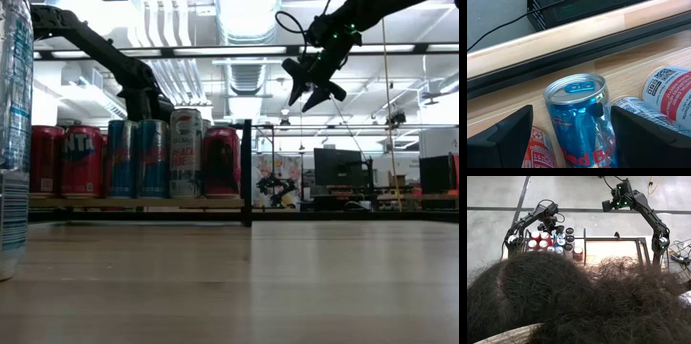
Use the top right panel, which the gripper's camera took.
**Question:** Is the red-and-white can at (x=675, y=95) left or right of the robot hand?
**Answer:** Right.

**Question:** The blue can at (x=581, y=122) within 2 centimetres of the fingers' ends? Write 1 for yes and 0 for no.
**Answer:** 1

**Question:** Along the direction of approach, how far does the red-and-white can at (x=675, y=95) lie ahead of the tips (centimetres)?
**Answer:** Approx. 2.2 centimetres.

